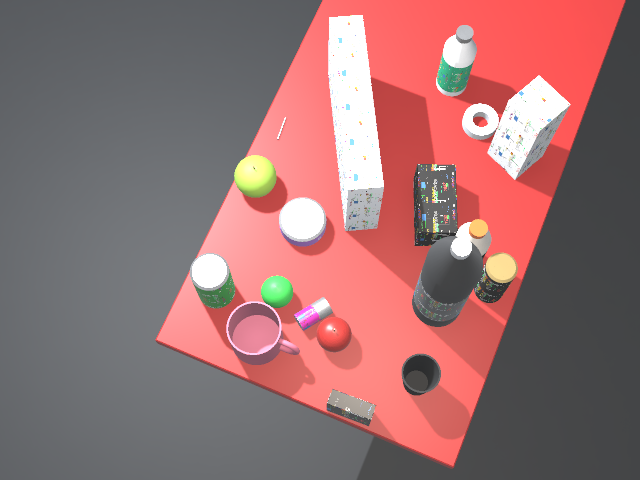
Please tell me the depth of the can at x=212, y=280 as seen from the camera.
(A) 600 centimeters (B) 154 centimeters (C) 382 centimeters (D) 243 centimeters
Answer: B
Who is nearer to the camera, the bottle at x=446, y=280 or the point at x=220, y=384?
(A) the point at x=220, y=384 (B) the bottle at x=446, y=280
Answer: B
Can you tell how far the point at x=579, y=32 is from the camera?
(A) 184 centimeters (B) 59 centimeters (C) 104 centimeters
Answer: A
What's the range from the camera to the point at x=16, y=221?
(A) 264 centimeters (B) 539 centimeters
Answer: A
Say the depth of the point at x=401, y=163.
(A) 365 centimeters (B) 529 centimeters (C) 174 centimeters (D) 252 centimeters
Answer: C
Pick the nearer of the point at x=336, y=318 and the point at x=113, y=300.
(A) the point at x=336, y=318 (B) the point at x=113, y=300
Answer: A
How far into the scene is the point at x=578, y=82, counting from the camera?
(A) 180 centimeters (B) 45 centimeters (C) 90 centimeters (D) 360 centimeters
Answer: A
